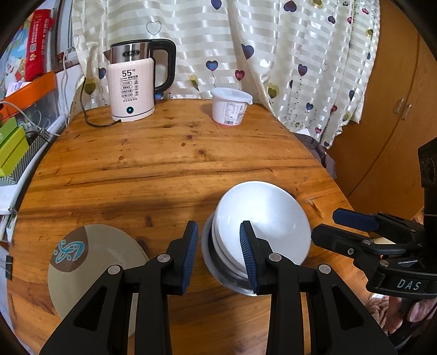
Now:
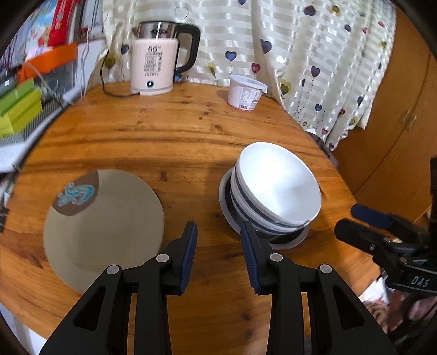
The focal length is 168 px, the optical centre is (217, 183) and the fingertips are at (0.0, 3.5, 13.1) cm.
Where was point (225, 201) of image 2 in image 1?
[208, 250]
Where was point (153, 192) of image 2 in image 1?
[137, 245]
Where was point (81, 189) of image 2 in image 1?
[73, 246]
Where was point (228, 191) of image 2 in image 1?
[210, 239]
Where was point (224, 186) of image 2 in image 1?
[206, 235]
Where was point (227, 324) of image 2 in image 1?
out of view
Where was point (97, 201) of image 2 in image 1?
[88, 256]
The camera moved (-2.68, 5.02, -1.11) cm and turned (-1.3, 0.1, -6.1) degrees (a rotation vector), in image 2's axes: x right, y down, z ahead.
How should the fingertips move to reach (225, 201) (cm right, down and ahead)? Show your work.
In image 1: (208, 250)
Lens distortion: too large to triangulate
Depth by eye ≈ 18.5 cm
Right of the camera = (x − centre x) × depth ÷ focal length = (225 − 217) × 18.5 ÷ 168 = 0.9 cm
Down from the camera = (y − centre y) × depth ÷ focal length = (201 − 183) × 18.5 ÷ 168 = 2.0 cm
From the fingertips = (right, down, depth) − fingertips = (0.9, 2.0, 18.5) − (0.0, 3.5, 13.1) = (0.9, -1.5, 5.4) cm
Is that point where the fingertips would close? no
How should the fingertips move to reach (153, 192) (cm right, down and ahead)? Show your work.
In image 1: (137, 245)
Lens distortion: too large to triangulate
Depth by eye ≈ 17.9 cm
Right of the camera ≈ -7.2 cm
Down from the camera ≈ 1.1 cm
From the fingertips = (right, down, depth) − fingertips = (-7.2, 1.1, 17.9) − (0.0, 3.5, 13.1) = (-7.2, -2.4, 4.8) cm
Is that point where the fingertips would close? no
